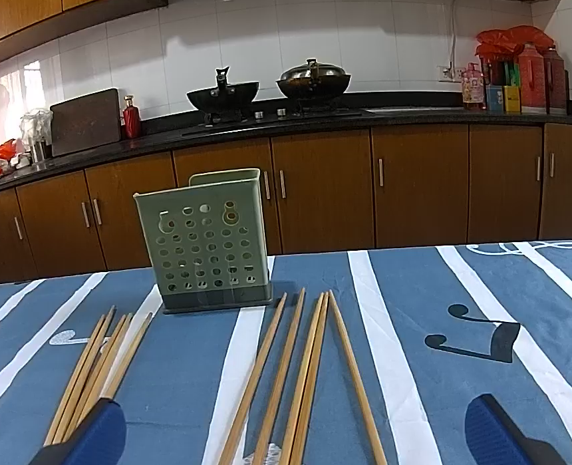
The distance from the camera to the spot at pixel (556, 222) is 1.622 m.
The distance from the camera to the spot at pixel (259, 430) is 0.267 m.
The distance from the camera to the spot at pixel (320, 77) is 1.619 m.
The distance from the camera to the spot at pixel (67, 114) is 1.909 m.
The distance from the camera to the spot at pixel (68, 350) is 0.391 m.
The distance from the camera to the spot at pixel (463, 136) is 1.509 m.
